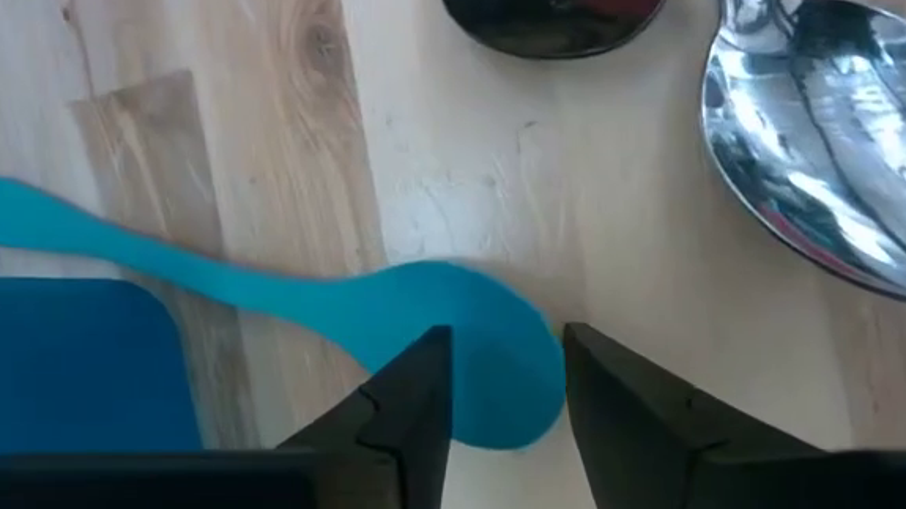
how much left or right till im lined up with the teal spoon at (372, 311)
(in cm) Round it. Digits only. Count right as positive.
-3
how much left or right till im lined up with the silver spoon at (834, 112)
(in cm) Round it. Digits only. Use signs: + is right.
5
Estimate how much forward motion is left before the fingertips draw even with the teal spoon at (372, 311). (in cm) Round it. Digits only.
1
